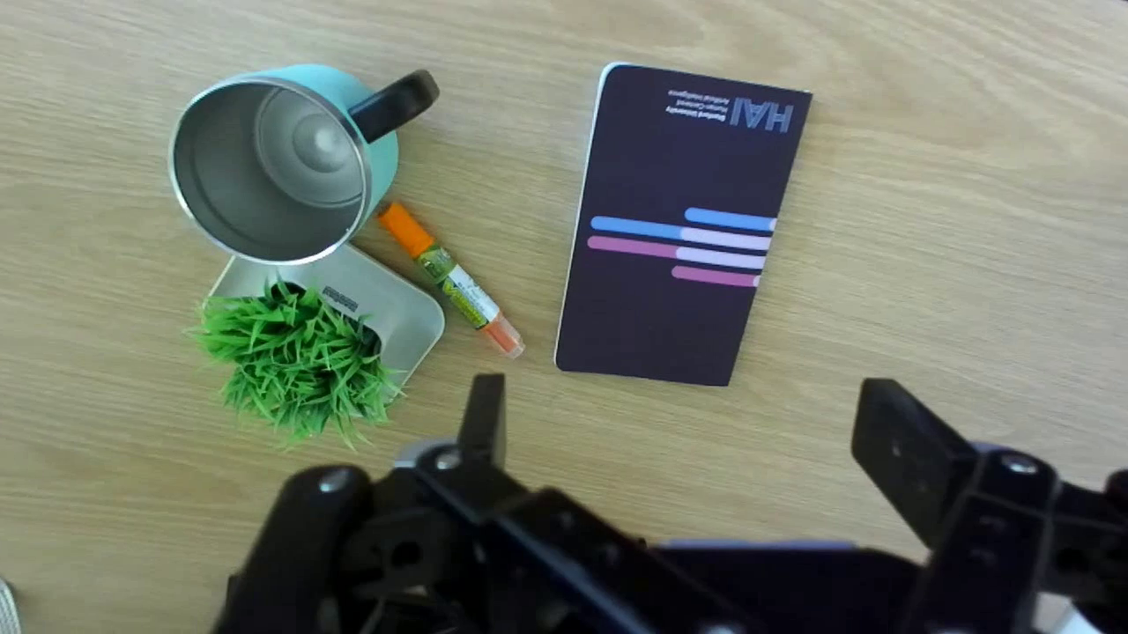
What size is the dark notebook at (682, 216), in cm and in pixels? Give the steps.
Physical size ≈ 20.5 cm
Edges: (656, 380), (706, 76)
Size in the image = √((706 − 656)² + (380 − 76)²) = 308 px
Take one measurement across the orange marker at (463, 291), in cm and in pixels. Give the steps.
Physical size ≈ 12.9 cm
Edges: (385, 209), (520, 352)
Size in the image = √((520 − 385)² + (352 − 209)²) = 197 px
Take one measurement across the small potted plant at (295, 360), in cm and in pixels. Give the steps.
Physical size ≈ 11.7 cm
Edges: (203, 309), (386, 411)
Size in the image = √((386 − 203)² + (411 − 309)²) = 210 px
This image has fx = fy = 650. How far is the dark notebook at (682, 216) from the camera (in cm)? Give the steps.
Depth = focal length × physical size / size in the image = 650 × 20.5 / 308 = 43.3 cm
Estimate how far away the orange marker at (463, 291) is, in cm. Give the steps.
Depth = focal length × physical size / size in the image = 650 × 12.9 / 197 = 42.6 cm
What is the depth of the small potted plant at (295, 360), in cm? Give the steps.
Depth = focal length × physical size / size in the image = 650 × 11.7 / 210 = 36.2 cm
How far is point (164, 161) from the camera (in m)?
0.401
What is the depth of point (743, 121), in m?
0.395
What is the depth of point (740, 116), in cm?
39.4
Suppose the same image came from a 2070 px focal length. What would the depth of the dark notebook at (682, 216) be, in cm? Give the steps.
Depth = focal length × physical size / size in the image = 2070 × 20.5 / 308 = 137.8 cm
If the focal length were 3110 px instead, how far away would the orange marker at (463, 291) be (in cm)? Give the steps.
Depth = focal length × physical size / size in the image = 3110 × 12.9 / 197 = 203.6 cm
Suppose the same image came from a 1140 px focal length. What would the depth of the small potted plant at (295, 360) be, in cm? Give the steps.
Depth = focal length × physical size / size in the image = 1140 × 11.7 / 210 = 63.5 cm
